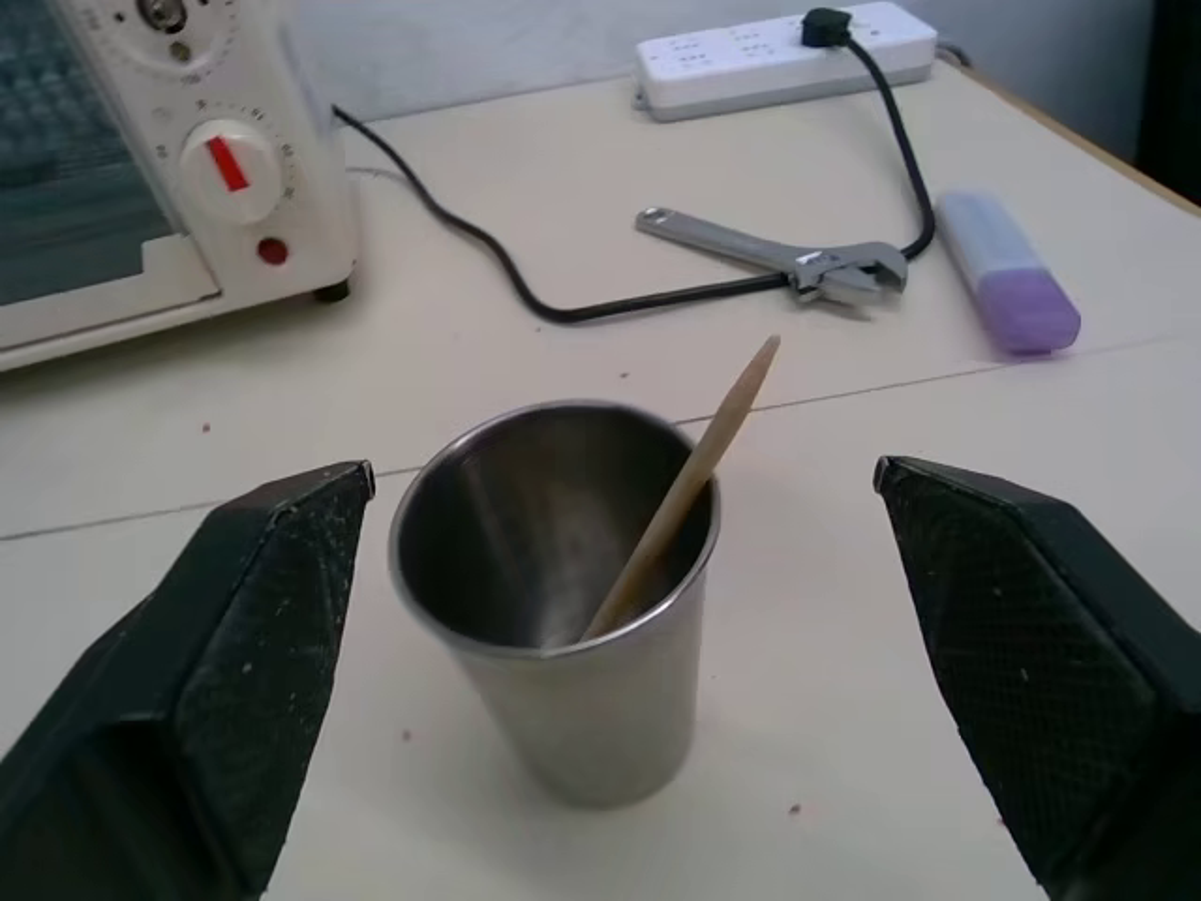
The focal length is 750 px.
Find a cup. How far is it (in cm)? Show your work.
Position in the image: (560, 603)
Edges: (476, 428), (695, 721)
Size in pixels = sqrt((695 - 476)**2 + (721 - 428)**2) = 366 px
Actual size ~ 9.0 cm
Depth = focal length * actual size / size in pixels = 750 * 9.0 / 366 = 18.4 cm
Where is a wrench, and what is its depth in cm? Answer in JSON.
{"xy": [775, 252], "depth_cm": 35.7}
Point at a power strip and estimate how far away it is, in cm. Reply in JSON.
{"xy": [787, 55], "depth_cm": 50.3}
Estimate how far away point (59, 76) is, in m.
0.29
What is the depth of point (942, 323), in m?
0.31
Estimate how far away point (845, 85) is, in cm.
50.9
